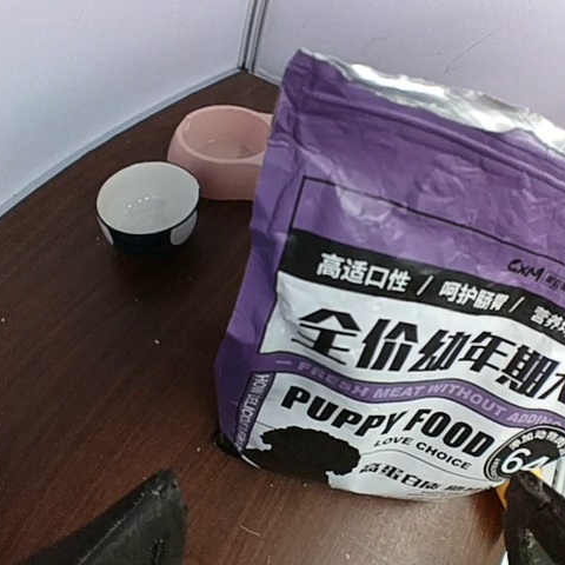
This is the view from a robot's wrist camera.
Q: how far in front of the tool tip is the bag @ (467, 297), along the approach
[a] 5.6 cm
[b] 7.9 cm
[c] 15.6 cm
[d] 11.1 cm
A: b
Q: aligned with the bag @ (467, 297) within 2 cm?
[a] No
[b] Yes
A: a
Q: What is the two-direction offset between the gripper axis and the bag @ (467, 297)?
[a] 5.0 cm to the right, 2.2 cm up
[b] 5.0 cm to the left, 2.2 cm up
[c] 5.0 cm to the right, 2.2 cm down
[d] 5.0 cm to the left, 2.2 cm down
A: a
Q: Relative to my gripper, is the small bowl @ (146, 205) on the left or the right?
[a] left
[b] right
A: a
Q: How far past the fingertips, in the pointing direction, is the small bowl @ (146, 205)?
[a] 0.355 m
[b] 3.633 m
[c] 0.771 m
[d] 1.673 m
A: a
